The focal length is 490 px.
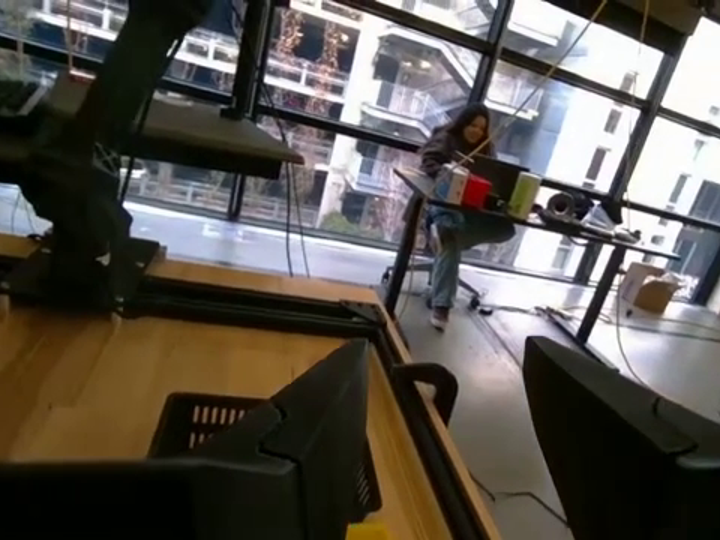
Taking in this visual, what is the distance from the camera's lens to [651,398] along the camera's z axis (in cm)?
6.9

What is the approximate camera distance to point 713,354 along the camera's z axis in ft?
11.432

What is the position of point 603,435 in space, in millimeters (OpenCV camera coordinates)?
(36, 25, 69)

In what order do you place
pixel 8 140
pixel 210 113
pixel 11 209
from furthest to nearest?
pixel 11 209 → pixel 210 113 → pixel 8 140

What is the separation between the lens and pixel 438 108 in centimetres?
354.6

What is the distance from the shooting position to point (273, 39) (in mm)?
3242

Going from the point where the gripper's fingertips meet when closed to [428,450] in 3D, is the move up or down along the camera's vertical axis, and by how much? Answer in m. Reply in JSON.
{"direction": "down", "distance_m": 0.157}

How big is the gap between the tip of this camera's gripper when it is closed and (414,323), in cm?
278.5

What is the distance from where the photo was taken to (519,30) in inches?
133.58

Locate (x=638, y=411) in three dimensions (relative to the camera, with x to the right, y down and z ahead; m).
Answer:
(0.040, 0.020, 0.066)

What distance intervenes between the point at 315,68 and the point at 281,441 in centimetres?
357.7

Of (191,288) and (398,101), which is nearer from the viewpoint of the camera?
(191,288)

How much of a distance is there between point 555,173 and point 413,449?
3.817 m

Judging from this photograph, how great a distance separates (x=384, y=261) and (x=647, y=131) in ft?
8.042

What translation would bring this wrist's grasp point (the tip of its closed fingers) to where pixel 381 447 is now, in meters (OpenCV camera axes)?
(0.000, 0.154, 0.362)

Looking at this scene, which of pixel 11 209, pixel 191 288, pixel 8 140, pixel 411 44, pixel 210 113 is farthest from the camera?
pixel 411 44

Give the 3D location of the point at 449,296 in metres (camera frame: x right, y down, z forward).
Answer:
(0.539, 0.156, 2.870)

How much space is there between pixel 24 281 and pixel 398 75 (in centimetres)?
325.3

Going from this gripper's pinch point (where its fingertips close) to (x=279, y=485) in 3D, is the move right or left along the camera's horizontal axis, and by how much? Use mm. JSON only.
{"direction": "left", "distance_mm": 30}

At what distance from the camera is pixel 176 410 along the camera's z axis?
0.388 meters

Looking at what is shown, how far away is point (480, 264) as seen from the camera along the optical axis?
3982 millimetres

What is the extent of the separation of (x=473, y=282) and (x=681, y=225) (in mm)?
2300

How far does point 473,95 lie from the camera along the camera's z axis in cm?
351.7

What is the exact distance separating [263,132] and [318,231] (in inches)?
98.42

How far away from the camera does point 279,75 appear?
3329mm

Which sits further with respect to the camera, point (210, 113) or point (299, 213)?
point (299, 213)

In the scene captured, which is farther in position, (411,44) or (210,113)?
(411,44)
